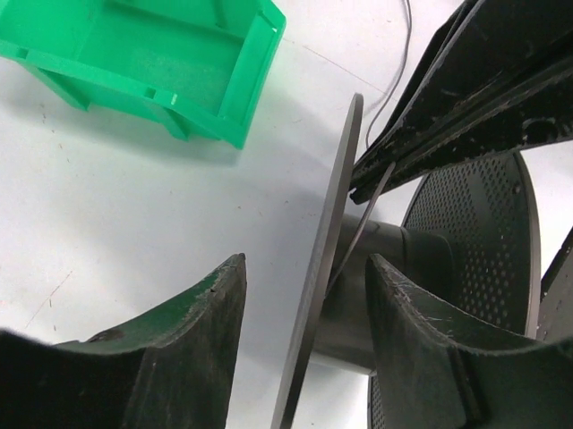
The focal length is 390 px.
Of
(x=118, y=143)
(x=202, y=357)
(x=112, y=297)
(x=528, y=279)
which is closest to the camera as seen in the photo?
(x=202, y=357)

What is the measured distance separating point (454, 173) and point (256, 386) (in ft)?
0.700

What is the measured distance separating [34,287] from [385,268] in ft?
0.971

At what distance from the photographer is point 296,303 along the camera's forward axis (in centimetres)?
30.2

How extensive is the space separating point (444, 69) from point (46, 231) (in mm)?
321

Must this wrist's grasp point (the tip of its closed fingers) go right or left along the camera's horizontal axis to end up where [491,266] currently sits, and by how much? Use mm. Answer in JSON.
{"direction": "right", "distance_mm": 67}

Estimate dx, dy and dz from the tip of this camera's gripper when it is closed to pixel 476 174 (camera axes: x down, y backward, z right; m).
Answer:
(-0.036, -0.008, 0.073)

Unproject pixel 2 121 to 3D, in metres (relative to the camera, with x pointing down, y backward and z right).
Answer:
(-0.078, -0.336, -0.238)

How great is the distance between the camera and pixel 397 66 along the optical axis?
34.1cm

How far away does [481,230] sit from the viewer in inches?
5.77

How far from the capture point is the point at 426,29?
1.142 ft

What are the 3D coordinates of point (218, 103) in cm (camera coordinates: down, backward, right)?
(-9.6, -33.4, -5.8)

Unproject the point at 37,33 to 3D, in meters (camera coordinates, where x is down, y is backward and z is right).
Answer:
(-0.134, -0.295, -0.184)

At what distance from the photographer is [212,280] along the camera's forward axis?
0.115 metres

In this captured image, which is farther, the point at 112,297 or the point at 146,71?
the point at 146,71

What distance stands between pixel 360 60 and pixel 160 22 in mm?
182

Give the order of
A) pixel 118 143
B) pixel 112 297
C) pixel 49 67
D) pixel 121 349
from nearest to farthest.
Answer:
pixel 121 349
pixel 49 67
pixel 112 297
pixel 118 143

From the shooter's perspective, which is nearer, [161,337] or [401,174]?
[161,337]

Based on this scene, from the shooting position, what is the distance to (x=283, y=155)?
0.326 metres

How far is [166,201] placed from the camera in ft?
1.049

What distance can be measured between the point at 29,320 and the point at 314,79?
0.987 ft

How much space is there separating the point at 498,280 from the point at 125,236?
0.899ft

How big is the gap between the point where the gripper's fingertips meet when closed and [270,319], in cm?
16.5

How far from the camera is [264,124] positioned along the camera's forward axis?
332 millimetres

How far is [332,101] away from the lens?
1.099ft

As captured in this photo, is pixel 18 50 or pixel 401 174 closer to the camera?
pixel 401 174

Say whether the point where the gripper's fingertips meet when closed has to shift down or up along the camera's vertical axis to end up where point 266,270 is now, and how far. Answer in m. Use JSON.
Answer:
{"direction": "down", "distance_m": 0.025}
